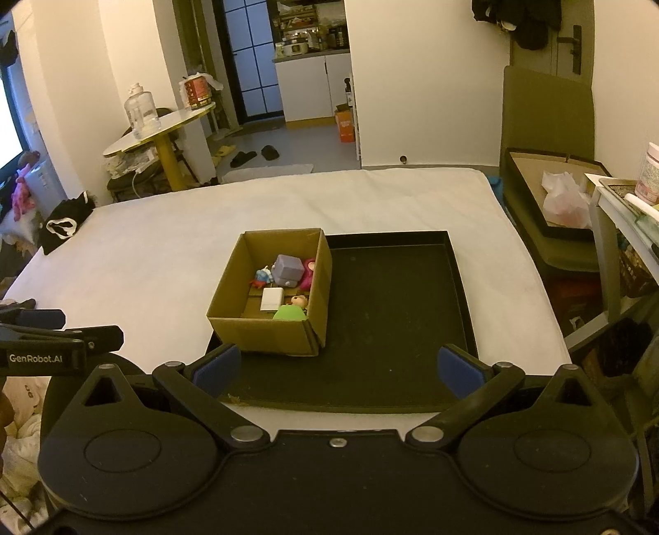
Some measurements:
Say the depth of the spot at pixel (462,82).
1.29 m

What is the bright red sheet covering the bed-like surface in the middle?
The sheet is white, not red

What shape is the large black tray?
Rectangular

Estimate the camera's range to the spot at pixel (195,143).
1.72 m

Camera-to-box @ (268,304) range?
0.47 m

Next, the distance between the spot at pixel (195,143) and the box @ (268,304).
1.73 m

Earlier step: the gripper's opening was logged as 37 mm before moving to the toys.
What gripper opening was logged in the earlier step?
37 mm

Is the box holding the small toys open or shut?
Open

